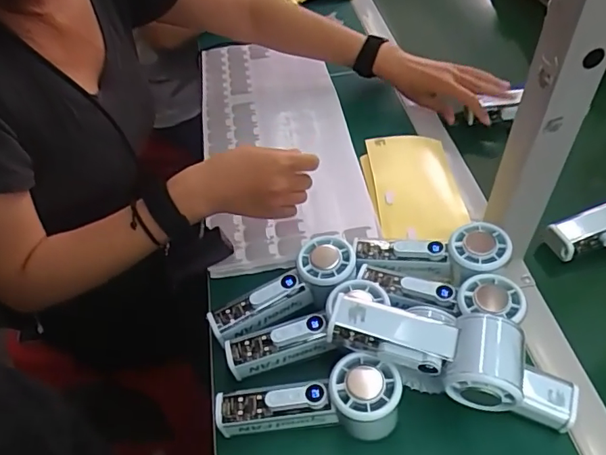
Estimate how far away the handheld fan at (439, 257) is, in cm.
50.1
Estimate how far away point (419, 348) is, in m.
0.379
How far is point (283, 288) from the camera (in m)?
0.470
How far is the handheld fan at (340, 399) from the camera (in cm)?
42.1
